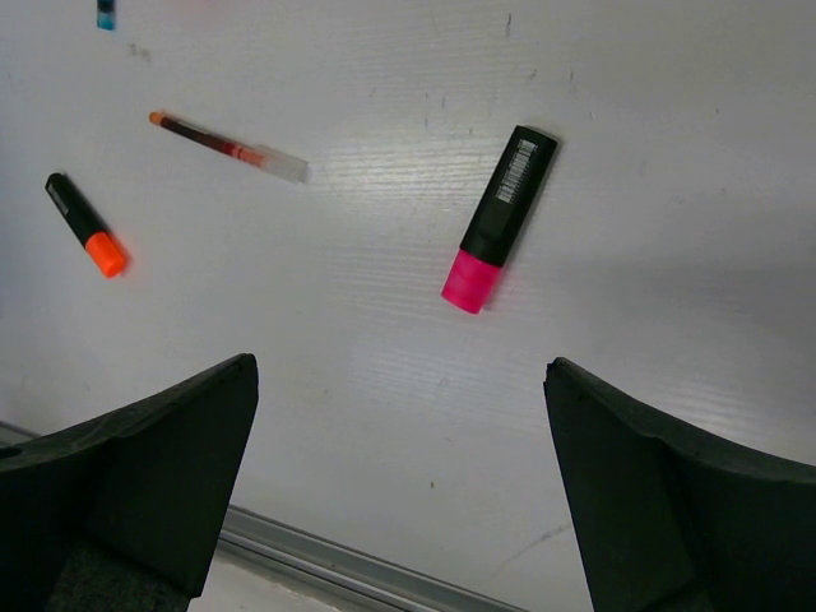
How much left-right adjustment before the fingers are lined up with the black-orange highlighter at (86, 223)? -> 28.5 cm left
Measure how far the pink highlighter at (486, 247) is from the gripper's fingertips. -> 14.4 cm
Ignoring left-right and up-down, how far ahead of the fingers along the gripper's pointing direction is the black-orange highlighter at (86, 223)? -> 24.6 cm
